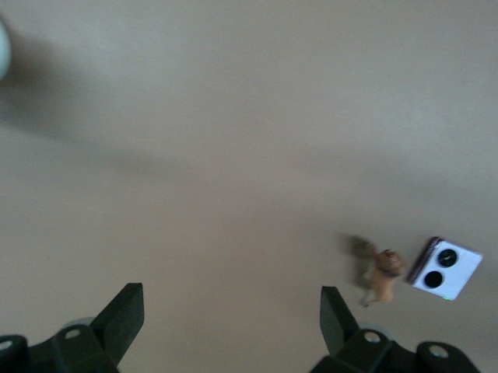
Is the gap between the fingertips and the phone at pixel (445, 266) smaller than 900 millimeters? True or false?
true
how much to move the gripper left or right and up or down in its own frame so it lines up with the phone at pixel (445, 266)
right by 299 millimeters, down by 76 millimeters
